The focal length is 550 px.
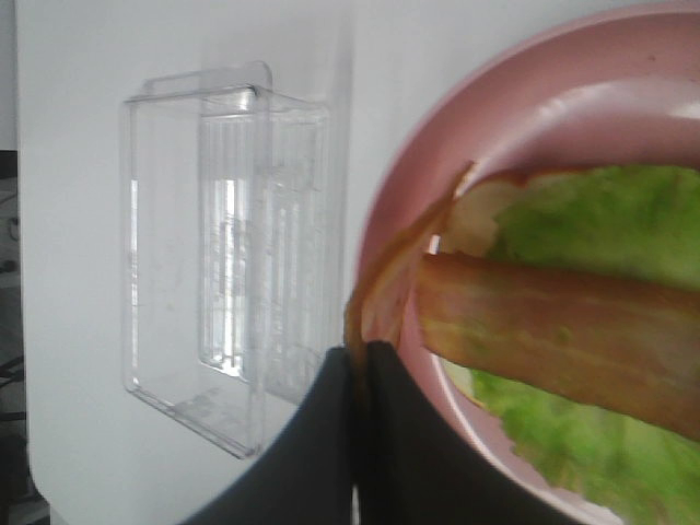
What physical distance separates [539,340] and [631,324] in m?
0.030

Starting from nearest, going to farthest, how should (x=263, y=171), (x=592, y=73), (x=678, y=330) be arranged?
1. (x=678, y=330)
2. (x=592, y=73)
3. (x=263, y=171)

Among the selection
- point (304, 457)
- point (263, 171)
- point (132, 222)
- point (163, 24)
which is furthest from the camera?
point (163, 24)

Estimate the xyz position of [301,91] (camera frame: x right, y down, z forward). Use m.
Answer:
(-0.027, -0.084, 0.303)

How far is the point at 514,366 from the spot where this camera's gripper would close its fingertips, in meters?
0.096

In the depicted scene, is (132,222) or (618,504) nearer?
(618,504)

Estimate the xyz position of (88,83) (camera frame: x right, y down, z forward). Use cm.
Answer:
(-22.5, -13.7, 47.3)

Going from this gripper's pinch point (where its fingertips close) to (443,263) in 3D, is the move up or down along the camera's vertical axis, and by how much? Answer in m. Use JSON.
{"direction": "up", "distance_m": 0.024}

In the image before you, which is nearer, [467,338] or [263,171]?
[467,338]

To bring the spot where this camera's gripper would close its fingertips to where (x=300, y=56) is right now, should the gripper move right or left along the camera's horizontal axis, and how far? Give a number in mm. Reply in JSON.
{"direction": "left", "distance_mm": 28}

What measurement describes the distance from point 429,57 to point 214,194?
0.178m

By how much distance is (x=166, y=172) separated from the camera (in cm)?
39.8

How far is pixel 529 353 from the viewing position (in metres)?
0.190

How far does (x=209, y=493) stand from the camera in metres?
0.396

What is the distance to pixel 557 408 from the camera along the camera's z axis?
0.621 ft

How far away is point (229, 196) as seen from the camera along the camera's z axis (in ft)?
1.157

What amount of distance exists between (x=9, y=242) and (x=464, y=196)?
3.084 metres

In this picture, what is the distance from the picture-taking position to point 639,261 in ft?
0.552

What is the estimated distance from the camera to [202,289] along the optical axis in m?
0.378

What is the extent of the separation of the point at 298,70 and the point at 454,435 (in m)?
0.258

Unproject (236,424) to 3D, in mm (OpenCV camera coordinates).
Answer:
(-63, 100, 303)

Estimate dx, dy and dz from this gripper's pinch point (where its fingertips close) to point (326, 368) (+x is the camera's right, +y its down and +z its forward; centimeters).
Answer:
(-0.5, -0.7, -1.6)

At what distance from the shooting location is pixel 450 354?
8.45 inches

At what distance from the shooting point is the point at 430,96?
249 millimetres

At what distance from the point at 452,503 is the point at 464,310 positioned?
5.72 inches

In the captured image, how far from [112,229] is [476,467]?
0.450 m

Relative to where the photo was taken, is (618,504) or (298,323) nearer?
(618,504)
